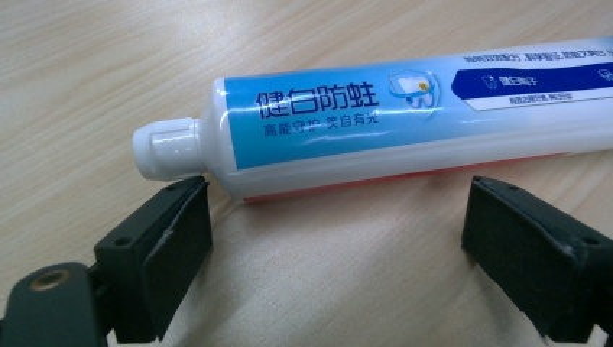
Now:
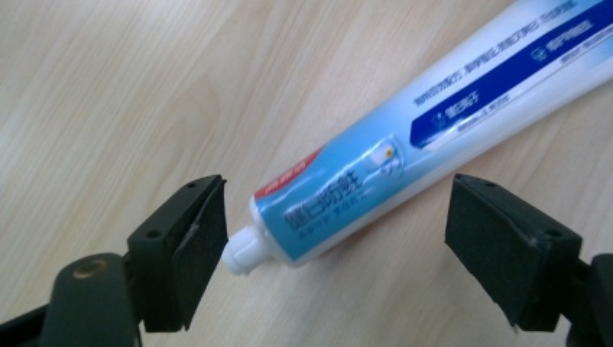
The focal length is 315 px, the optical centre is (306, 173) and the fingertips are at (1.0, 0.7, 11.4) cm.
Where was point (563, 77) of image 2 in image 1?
out of view
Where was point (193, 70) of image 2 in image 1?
out of view
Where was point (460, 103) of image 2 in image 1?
[516, 78]
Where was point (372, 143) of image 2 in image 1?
[405, 69]
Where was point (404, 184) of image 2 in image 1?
[428, 133]
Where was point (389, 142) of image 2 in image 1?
[426, 77]
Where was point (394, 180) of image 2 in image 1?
[420, 116]
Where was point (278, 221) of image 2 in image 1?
[244, 99]
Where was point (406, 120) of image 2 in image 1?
[452, 68]
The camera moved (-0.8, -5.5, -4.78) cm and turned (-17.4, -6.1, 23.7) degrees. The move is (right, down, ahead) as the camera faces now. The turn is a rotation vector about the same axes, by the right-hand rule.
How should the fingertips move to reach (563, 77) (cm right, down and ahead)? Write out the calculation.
Same point in image 1: out of view, so can't triangulate
Estimated depth ≈ 12.3 cm
Right of the camera = (x - centre x) * depth / focal length = (563 - 306) * 12.3 / 315 = 10.0 cm
Down from the camera = (y - centre y) * depth / focal length = (77 - 173) * 12.3 / 315 = -3.7 cm
Offset = (right, down, depth) - fingertips = (10.0, -3.7, 12.3) - (1.0, 0.7, 11.4) = (9.0, -4.4, 0.9) cm
Between the fingers? no
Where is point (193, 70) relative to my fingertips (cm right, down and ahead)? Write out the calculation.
Same point in image 1: out of view, so can't triangulate
Estimated depth ≈ 19.4 cm
Right of the camera ≈ -7.1 cm
Down from the camera ≈ -6.4 cm
Offset = (right, down, depth) - fingertips = (-7.1, -6.4, 19.4) - (1.0, 0.7, 11.4) = (-8.1, -7.1, 8.0) cm
Between the fingers? no
